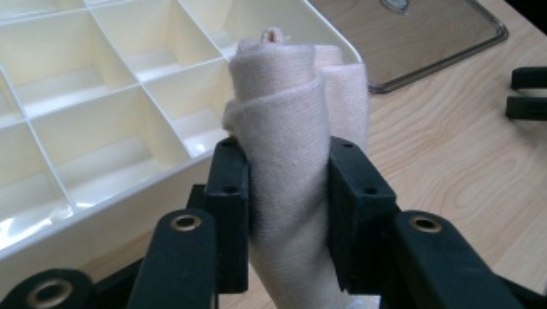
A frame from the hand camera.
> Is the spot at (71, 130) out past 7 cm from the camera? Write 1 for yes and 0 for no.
1
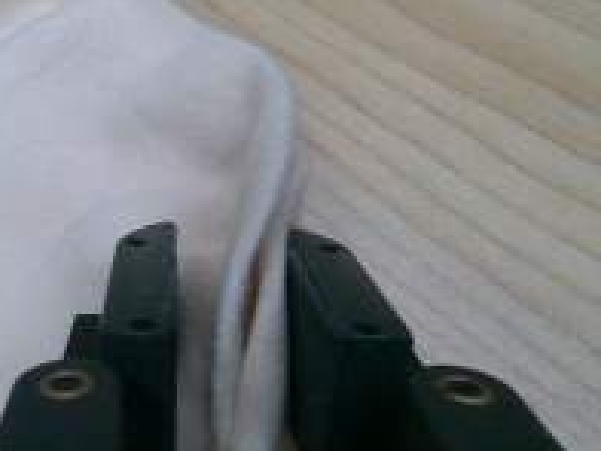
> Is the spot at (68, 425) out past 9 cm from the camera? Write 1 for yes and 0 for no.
0
